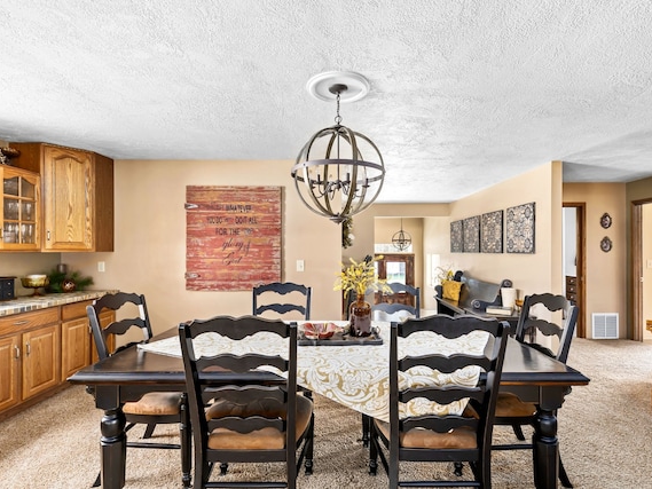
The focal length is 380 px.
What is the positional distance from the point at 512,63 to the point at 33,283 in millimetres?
4226

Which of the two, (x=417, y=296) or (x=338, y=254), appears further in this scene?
(x=338, y=254)

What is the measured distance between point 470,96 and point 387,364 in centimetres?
169

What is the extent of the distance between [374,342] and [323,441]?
3.07 ft

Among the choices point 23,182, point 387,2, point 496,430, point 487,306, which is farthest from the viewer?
point 487,306

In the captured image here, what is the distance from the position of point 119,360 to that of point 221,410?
56cm

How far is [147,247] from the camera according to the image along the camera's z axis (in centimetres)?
411

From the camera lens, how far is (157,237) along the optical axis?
162 inches

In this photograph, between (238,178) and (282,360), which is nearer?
(282,360)

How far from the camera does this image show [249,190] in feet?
13.3

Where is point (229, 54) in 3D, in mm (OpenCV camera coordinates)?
(-468, -929, 1895)

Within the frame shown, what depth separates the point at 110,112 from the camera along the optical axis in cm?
272

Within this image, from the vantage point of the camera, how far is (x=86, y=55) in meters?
1.92

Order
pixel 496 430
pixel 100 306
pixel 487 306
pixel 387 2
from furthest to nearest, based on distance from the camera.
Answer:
pixel 487 306 > pixel 496 430 > pixel 100 306 > pixel 387 2

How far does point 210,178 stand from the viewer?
13.4ft

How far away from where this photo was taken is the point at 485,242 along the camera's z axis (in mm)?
5794

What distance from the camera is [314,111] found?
264 cm

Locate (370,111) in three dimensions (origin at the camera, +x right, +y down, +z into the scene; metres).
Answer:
(0.31, -0.91, 2.62)

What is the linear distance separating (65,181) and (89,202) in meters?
0.26

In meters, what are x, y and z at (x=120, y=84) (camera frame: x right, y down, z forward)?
(-1.17, -0.91, 2.24)

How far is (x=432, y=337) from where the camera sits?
2.21 m

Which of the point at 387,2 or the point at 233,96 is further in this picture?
the point at 233,96

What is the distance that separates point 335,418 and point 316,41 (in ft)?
8.30
